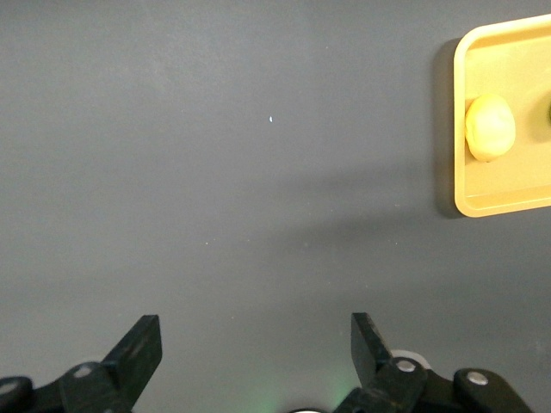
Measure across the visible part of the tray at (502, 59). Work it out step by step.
Physical size ≈ 26.1 cm
Opposite edges: (502, 23), (502, 212)
Size in pixels = 212 − 23 = 189 px
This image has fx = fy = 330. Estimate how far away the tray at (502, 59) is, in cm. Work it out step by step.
Distance from the camera = focal length × physical size / size in pixels = 330 × 26.1 / 189 = 45.6 cm
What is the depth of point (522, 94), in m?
0.475
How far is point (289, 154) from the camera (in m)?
0.500
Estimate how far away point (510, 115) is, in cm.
44.3
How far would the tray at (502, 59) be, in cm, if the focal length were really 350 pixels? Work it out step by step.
Distance from the camera = focal length × physical size / size in pixels = 350 × 26.1 / 189 = 48.3 cm
